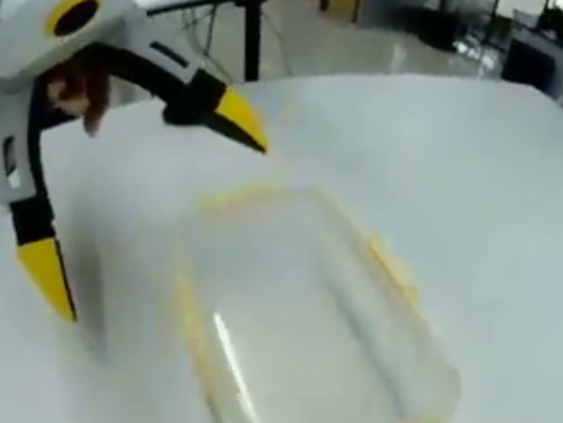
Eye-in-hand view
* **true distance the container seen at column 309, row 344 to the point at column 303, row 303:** 0.034m
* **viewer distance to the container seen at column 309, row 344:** 0.231m
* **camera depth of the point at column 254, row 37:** 0.761m
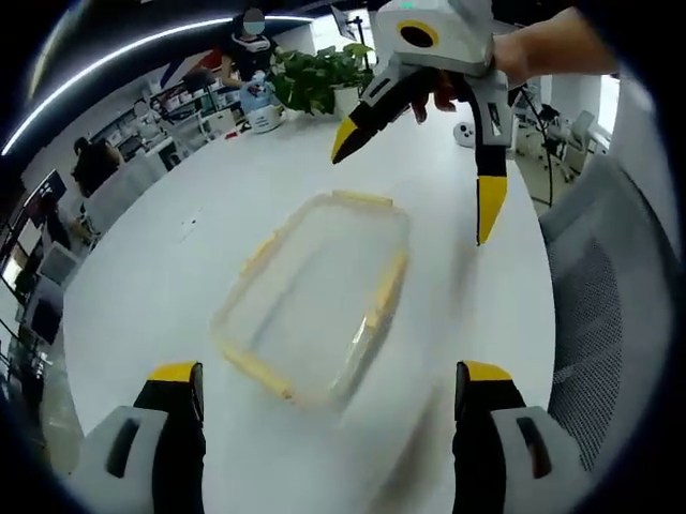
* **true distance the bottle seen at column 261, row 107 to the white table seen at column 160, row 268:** 0.664m
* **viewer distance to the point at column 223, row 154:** 0.642m
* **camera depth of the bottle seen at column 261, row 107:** 0.655m
